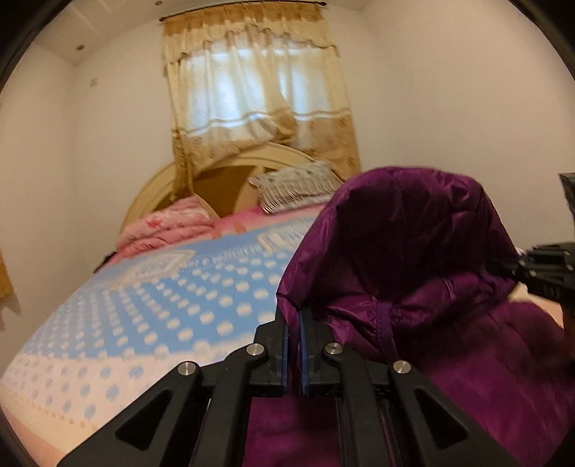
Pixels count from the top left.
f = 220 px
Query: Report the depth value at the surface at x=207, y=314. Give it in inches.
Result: 14.4
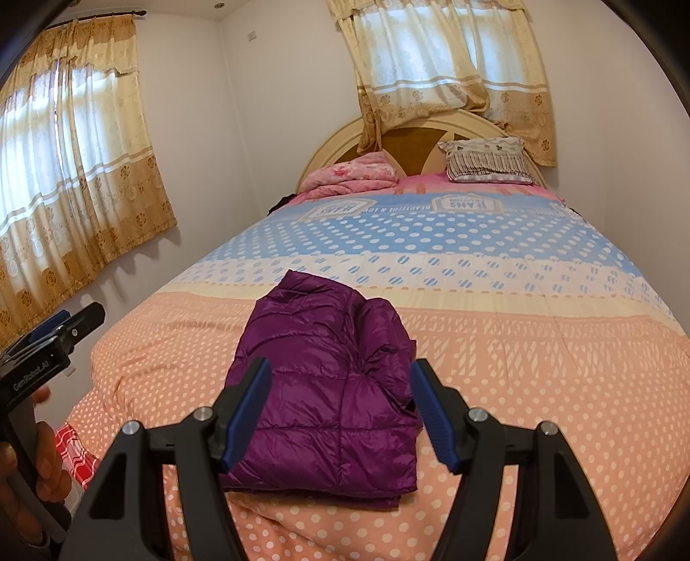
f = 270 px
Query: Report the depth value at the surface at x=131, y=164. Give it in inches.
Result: 43.8
